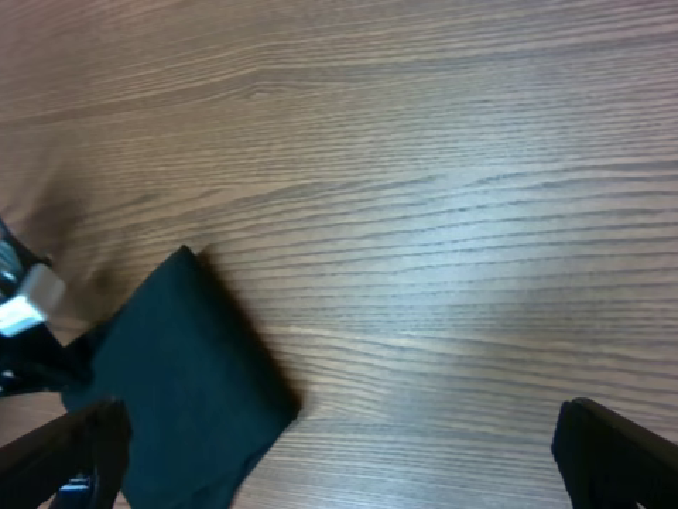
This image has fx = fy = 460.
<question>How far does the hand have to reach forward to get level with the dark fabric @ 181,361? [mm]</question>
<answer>Roughly 235 mm ahead of the tips.</answer>
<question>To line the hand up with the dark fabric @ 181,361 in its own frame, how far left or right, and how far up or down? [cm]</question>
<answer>It's 13.5 cm left and 16.8 cm down.</answer>
